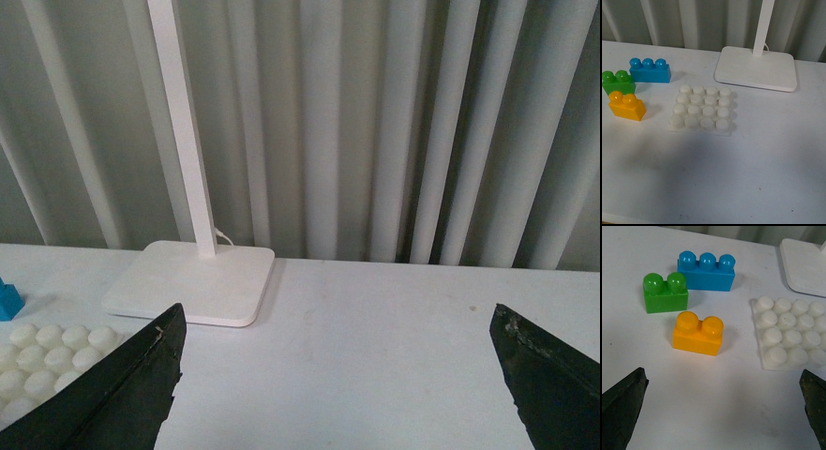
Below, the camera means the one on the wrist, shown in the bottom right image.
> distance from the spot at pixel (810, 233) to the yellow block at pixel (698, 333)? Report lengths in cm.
Estimated: 44.6 centimeters.
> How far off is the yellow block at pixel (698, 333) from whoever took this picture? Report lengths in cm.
23.5 centimeters, roughly.
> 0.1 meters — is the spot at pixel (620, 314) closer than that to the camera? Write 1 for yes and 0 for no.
0
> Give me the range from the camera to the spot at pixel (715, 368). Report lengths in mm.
It's 259 millimeters away.
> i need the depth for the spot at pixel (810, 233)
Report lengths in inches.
I'd say 19.1 inches.
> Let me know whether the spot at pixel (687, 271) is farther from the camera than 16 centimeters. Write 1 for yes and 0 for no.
1
